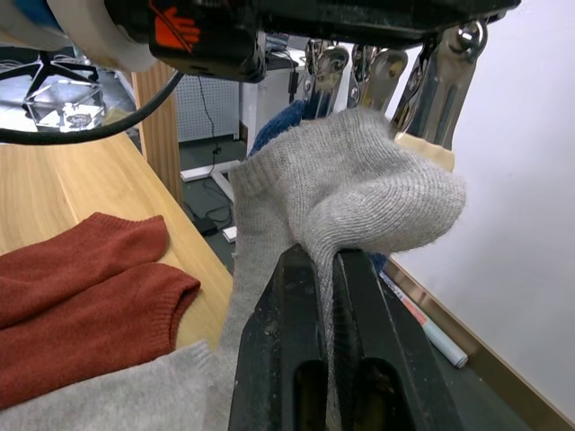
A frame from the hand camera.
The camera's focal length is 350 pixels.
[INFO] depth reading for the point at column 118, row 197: 0.394 m
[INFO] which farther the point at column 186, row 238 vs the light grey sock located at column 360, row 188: the point at column 186, row 238
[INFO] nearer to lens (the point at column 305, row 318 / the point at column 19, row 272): the point at column 305, row 318
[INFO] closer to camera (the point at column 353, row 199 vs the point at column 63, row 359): the point at column 353, row 199
